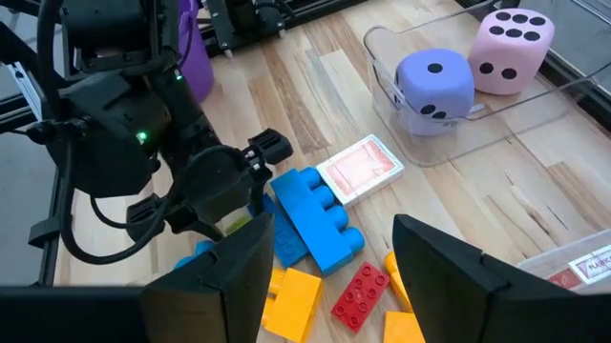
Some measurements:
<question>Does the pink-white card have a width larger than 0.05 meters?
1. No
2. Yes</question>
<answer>2</answer>
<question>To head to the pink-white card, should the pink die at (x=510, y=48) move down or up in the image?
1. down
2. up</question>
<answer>1</answer>
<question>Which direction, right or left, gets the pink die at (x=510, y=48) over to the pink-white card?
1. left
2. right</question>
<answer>1</answer>
